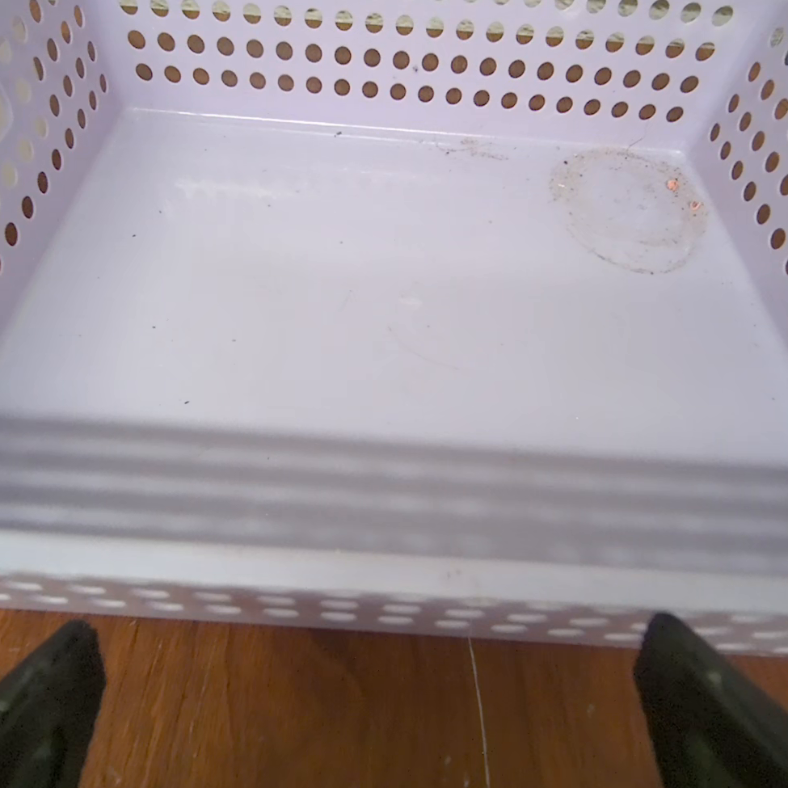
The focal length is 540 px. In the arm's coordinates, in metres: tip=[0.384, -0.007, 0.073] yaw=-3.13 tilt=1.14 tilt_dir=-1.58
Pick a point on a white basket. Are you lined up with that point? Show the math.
White basket: at (358, 345)
Where the gripper would land, going straight down: (363, 702)
Offset right in the picture ≈ -0.004 m
Offset up in the picture ≈ 0.108 m
Picture right, in the arm's axes = (cos(yaw), sin(yaw)) = (cos(-3.13), sin(-3.13)) = (-1.000, -0.012)
Picture up, in the arm's axes = (-sin(yaw), cos(yaw)) = (0.012, -1.000)
Move = offset right × picture right + offset up × picture up = -0.004 × (-1.000, -0.012) + 0.108 × (0.012, -1.000) = (0.005, -0.108) m
Target = tip + move = (0.384, -0.007) + (0.005, -0.108) = (0.389, -0.115) m
Distance to move = √(0.005² + (-0.108)²) = 0.108 m
Lined up (within 0.02 m)? 0.108 ≥ 0.02, so no
